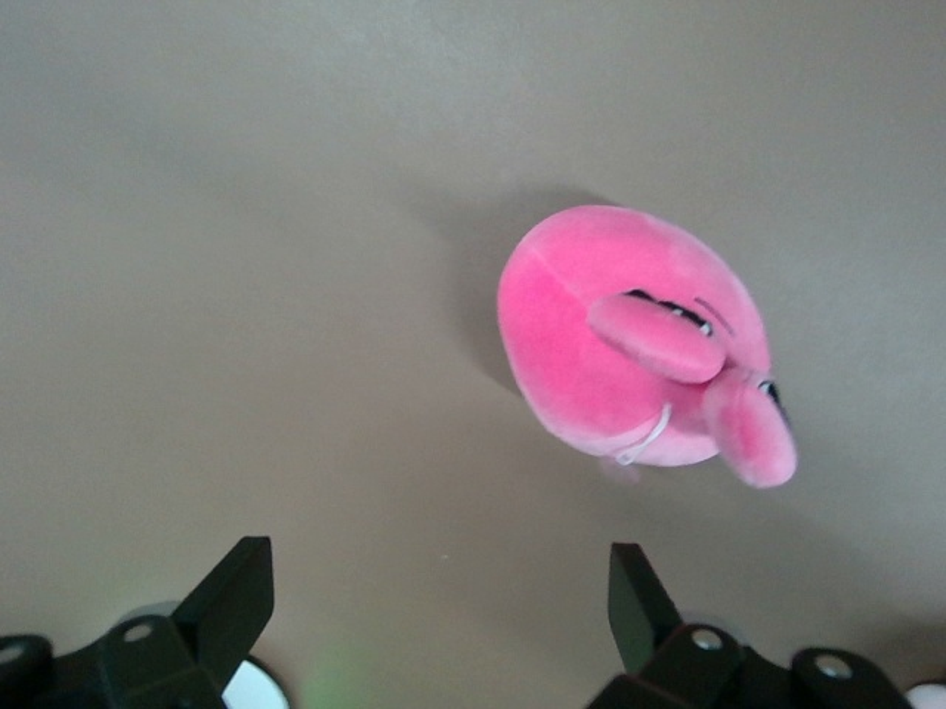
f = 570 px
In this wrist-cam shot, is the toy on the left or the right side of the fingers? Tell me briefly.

Pretty sure it's right.

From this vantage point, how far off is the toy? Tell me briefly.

Close to 0.247 m.

